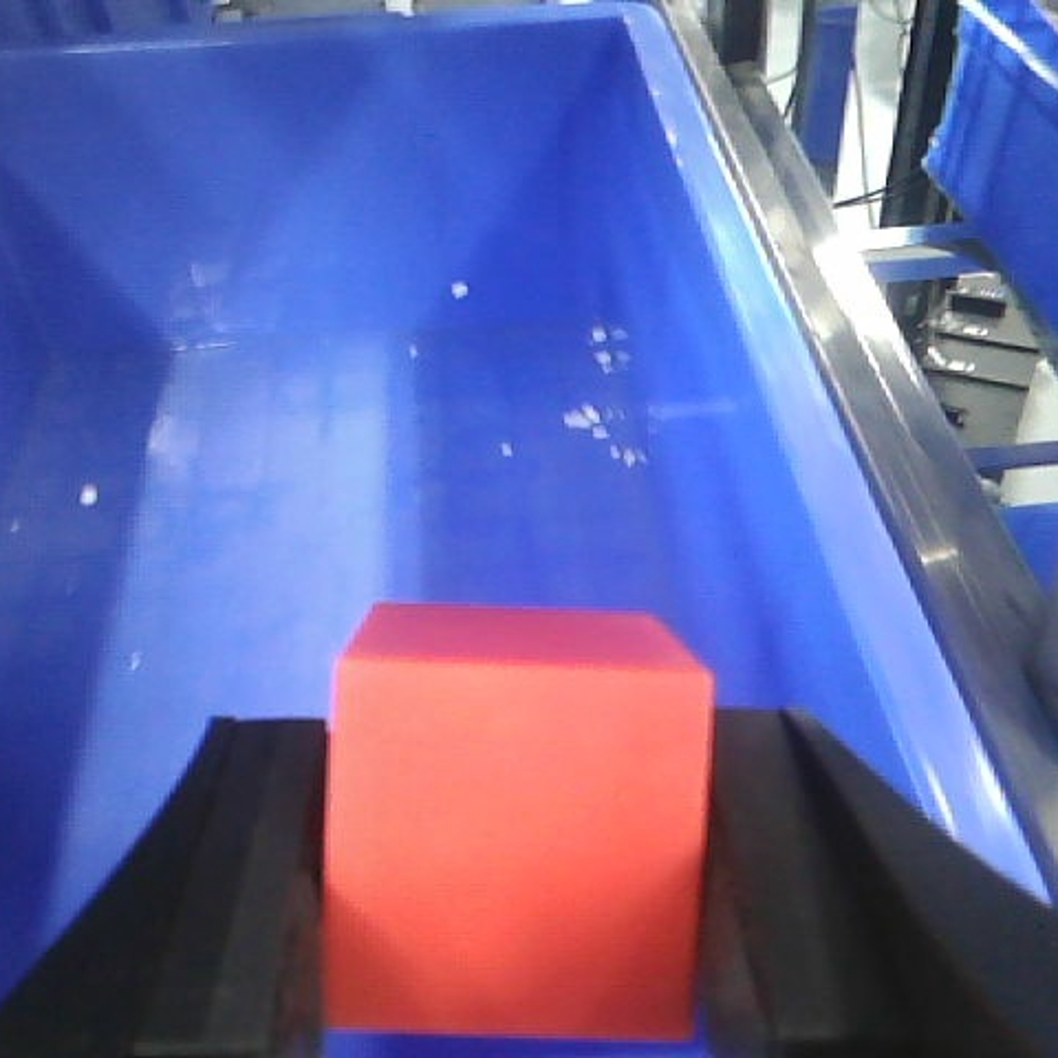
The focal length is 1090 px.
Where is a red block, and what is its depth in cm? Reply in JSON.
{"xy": [521, 814], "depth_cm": 9.7}
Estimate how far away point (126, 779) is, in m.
0.419
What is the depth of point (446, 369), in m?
0.589
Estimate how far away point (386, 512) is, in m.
0.515
